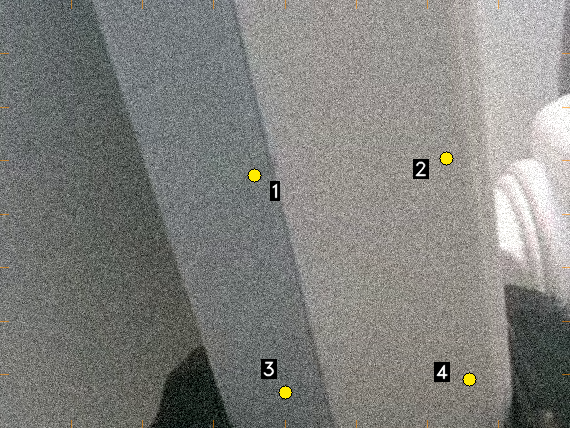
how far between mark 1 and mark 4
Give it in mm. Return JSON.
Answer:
{"value_mm": 26}
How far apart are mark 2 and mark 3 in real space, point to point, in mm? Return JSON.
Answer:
{"value_mm": 26}
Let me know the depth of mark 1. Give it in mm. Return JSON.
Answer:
{"value_mm": 64}
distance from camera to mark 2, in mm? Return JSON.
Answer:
{"value_mm": 60}
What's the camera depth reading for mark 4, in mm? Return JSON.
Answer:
{"value_mm": 67}
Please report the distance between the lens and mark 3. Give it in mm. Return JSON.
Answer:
{"value_mm": 69}
